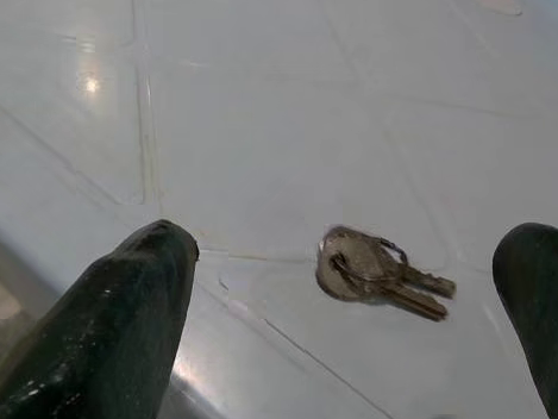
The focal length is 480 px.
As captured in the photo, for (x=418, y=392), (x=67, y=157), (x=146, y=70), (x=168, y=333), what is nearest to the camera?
(x=168, y=333)

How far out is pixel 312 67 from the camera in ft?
0.812

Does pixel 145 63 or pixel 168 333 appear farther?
pixel 145 63

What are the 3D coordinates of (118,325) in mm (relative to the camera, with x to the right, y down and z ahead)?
(-22, 16, 66)

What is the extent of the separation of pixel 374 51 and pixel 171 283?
0.227 m

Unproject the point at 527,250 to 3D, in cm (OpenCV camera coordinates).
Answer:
(4.7, 0.8, 8.9)

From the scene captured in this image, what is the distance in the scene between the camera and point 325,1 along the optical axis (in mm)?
305

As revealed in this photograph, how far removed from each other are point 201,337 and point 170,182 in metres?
0.062

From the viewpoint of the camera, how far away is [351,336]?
146mm

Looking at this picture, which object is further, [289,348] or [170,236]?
[289,348]

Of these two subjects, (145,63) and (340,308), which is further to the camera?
(145,63)

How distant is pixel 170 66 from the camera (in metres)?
0.220

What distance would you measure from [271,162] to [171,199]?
0.044 metres

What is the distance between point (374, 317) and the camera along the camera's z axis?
0.500 ft

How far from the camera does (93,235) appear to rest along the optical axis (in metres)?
0.152

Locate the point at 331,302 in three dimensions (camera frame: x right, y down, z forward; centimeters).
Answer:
(1.7, 3.0, 15.3)

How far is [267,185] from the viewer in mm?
183

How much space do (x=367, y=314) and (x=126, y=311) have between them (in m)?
0.099

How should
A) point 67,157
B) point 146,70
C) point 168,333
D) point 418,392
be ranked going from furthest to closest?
point 146,70, point 67,157, point 418,392, point 168,333

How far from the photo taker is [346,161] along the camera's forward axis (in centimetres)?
20.3

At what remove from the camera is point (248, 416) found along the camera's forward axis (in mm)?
122
